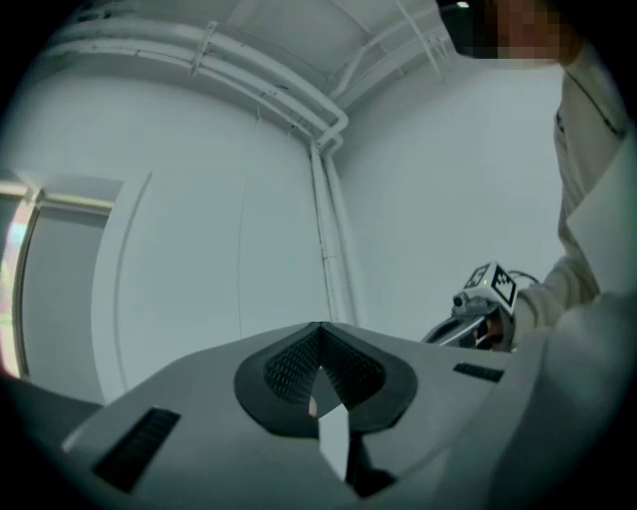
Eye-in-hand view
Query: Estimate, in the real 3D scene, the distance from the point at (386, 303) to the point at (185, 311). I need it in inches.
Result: ~44.7 inches
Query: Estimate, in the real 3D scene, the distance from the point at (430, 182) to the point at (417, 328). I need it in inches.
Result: ~40.3 inches
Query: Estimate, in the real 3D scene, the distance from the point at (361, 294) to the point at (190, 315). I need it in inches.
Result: ~41.1 inches
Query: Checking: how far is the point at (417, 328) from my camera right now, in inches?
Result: ~32.5 inches
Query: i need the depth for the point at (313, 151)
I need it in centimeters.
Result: ~136.4 centimeters
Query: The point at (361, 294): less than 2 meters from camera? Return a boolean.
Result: True
